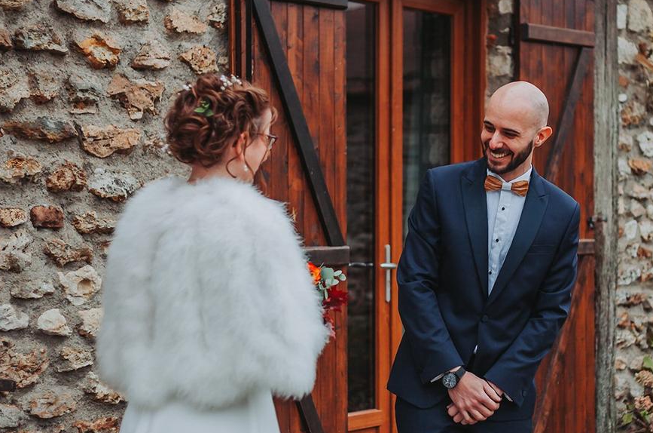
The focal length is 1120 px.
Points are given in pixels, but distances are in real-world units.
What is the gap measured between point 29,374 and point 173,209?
52.5 inches

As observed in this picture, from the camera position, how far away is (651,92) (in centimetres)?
643

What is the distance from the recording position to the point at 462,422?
3.46m

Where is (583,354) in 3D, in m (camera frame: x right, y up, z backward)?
(1.36, -0.73, -5.83)

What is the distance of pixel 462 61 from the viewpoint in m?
5.67

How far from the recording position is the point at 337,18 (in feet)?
15.2

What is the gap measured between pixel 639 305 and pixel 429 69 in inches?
78.0

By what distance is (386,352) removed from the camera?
534 centimetres

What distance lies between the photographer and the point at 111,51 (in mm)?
4008

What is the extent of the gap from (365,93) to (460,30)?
2.29ft

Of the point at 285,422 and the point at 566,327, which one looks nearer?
the point at 285,422

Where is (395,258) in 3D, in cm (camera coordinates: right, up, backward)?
(33, -20, -537)

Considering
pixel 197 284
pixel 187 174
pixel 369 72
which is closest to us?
pixel 197 284

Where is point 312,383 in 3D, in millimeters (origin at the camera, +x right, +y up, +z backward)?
(-35, -406, -2706)

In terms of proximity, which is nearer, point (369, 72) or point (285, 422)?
point (285, 422)

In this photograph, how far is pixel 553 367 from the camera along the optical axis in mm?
5662

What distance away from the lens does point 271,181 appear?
14.4 feet

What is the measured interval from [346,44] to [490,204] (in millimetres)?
1876

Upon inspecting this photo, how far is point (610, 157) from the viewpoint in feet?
20.0

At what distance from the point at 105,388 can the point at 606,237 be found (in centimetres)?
318

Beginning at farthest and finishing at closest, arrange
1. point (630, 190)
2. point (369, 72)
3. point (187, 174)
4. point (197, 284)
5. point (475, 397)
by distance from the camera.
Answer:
point (630, 190) > point (369, 72) > point (187, 174) > point (475, 397) > point (197, 284)

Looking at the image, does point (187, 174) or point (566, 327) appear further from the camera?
point (566, 327)

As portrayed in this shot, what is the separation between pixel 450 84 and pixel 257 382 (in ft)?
10.8
